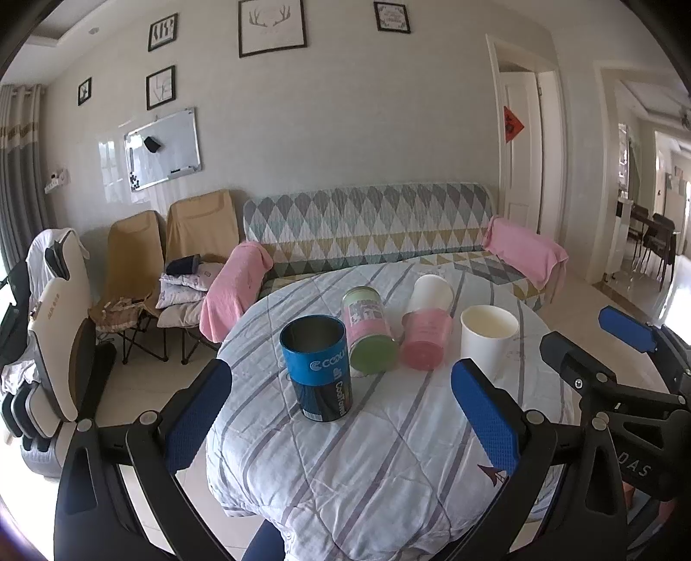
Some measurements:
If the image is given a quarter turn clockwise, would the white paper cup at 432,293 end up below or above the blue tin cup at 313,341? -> Below
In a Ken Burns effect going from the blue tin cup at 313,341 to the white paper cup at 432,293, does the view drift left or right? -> Right
